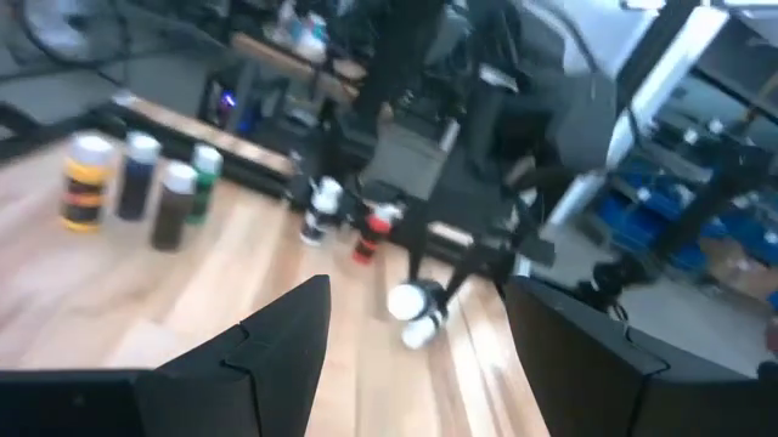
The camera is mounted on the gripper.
From the wrist camera's view, on which side of the gripper, right or left, could another object sit without sharing the green bottle located at (207, 159)'s side?
right
For someone facing the lens head-on, which arm, right or left, would have to reach across their body to touch the green bottle located at (207, 159)?
left
If the robot turns its camera a little to the left, does the small dark paint bottle located at (176, 198) move toward the middle of the view?
yes
